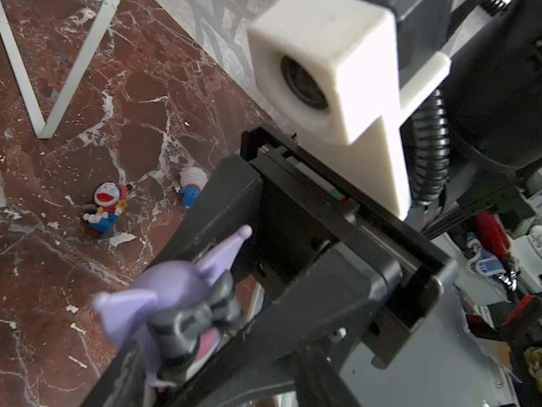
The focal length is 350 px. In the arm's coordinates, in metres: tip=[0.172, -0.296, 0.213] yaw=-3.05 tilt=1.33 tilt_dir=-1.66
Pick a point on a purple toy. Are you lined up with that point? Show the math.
Purple toy: at (150, 315)
Going straight down, the gripper lands at: (194, 375)
Error right in the picture: about -0.018 m
Error up in the picture: about 0.009 m
Picture right, in the arm's axes = (cos(yaw), sin(yaw)) = (cos(-3.05), sin(-3.05)) = (-0.996, -0.091)
Picture up, in the arm's axes = (-sin(yaw), cos(yaw)) = (0.091, -0.996)
Move = error right * picture right + error up * picture up = -0.018 * (-0.996, -0.091) + 0.009 * (0.091, -0.996) = (0.019, -0.007) m
Goal = tip + move = (0.172, -0.296) + (0.019, -0.007) = (0.191, -0.303) m
Distance to move = sqrt(0.019^2 + (-0.007)^2) = 0.02025 m
Lined up (within 0.02 m)? 0.02025 >= 0.02, so no
